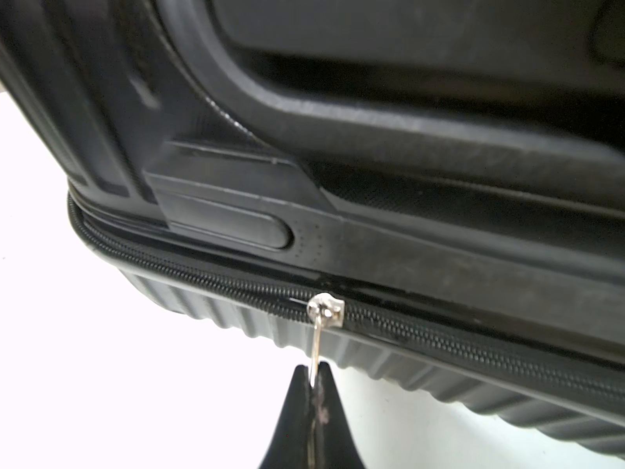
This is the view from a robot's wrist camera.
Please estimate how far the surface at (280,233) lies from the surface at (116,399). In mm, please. About 171 mm.
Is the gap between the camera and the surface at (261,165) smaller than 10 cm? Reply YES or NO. YES
